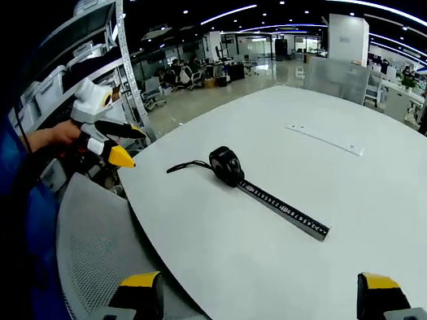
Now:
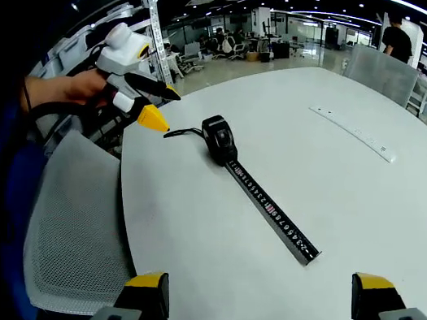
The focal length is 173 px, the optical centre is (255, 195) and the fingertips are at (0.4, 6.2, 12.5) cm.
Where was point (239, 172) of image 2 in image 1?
[251, 189]
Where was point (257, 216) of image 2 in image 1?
[275, 217]
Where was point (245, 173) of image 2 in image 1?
[256, 188]
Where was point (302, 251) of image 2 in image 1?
[318, 231]
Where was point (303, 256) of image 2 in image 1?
[319, 234]
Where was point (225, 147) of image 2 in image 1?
[235, 171]
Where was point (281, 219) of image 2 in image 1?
[295, 214]
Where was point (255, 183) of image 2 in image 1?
[267, 193]
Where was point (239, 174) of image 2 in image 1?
[251, 190]
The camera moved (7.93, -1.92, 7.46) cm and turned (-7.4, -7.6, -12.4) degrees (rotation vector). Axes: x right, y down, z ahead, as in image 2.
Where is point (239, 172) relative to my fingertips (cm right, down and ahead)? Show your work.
In image 1: (251, 189)
Lens distortion: small
Corrected for the turn = (251, 189) rotated by (7.4, 7.6, 12.4) degrees = (278, 168)
Parallax in x = 278 − 239 = 39 px
Pixels from centre = 278 − 255 = 23 px
Depth = (focal length × move right − pixels from centre × move ahead) ÷ parallax = (173 × 7.93 − 23 × 7.46) ÷ 39 = (1371.89 − 171.58) ÷ 39 = 1200.31 ÷ 39 = 30.8 cm
Right of the camera = (x − centre x) × depth ÷ focal length = (239 − 255) × 30.8 ÷ 173 = -2.8 cm
Down from the camera = (y − centre y) × depth ÷ focal length = (172 − 195) × 30.8 ÷ 173 = -4.1 cm
From the fingertips = (right, down, depth) − fingertips = (-2.8, -4.1, 30.8) − (0.4, 6.2, 12.5) = (-3.2, -10.3, 18.3) cm
Between the fingers? no
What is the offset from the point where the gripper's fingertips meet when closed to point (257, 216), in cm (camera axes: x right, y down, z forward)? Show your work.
In image 1: (275, 217)
Lens distortion: small
Corrected for the turn = (275, 217) rotated by (7.4, 7.6, 12.4) degrees = (295, 201)
Parallax in x = 295 − 257 = 38 px
Pixels from centre = 295 − 255 = 40 px
Depth = (focal length × move right − pixels from centre × move ahead) ÷ parallax = (173 × 7.93 − 40 × 7.46) ÷ 38 = (1371.89 − 298.4) ÷ 38 = 1073.49 ÷ 38 = 28.2 cm
Right of the camera = (x − centre x) × depth ÷ focal length = (257 − 255) × 28.2 ÷ 173 = 0.3 cm
Down from the camera = (y − centre y) × depth ÷ focal length = (216 − 195) × 28.2 ÷ 173 = 3.4 cm
From the fingertips = (right, down, depth) − fingertips = (0.3, 3.4, 28.2) − (0.4, 6.2, 12.5) = (-0.1, -2.8, 15.7) cm
Between the fingers? no
